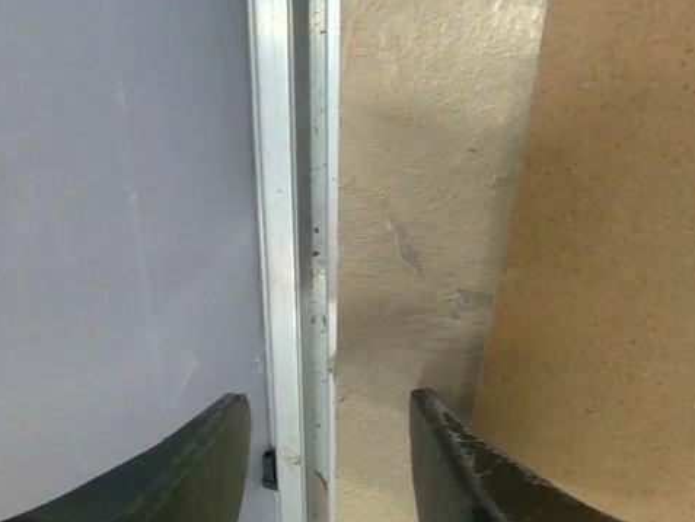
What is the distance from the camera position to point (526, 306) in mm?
129

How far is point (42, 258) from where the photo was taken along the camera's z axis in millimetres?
141

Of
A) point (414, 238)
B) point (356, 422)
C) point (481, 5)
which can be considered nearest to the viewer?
point (481, 5)

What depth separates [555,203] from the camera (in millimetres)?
119

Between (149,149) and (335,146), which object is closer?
(335,146)

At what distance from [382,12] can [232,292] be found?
98 mm

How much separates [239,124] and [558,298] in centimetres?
9.5

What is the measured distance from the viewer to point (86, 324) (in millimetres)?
156

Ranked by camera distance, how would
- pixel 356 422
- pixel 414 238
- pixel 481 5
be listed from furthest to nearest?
1. pixel 356 422
2. pixel 414 238
3. pixel 481 5

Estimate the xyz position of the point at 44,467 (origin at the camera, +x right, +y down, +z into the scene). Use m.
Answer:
(-0.074, 0.051, 0.152)

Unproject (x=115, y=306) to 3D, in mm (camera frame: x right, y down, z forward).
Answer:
(-60, 12, 164)

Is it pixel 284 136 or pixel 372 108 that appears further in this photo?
pixel 284 136

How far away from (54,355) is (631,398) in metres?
0.130

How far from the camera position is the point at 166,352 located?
0.604 ft

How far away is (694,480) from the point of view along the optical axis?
127 mm

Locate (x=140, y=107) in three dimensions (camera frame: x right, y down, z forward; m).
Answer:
(-0.050, -0.037, 0.155)

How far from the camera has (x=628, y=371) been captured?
4.90 inches

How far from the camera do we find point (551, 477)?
5.55 inches

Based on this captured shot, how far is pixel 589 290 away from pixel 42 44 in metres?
0.121

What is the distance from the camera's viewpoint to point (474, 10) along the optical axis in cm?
11.3

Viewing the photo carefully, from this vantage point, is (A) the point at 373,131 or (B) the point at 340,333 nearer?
(A) the point at 373,131

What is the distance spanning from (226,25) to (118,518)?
0.122 meters

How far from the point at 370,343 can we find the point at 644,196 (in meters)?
0.068
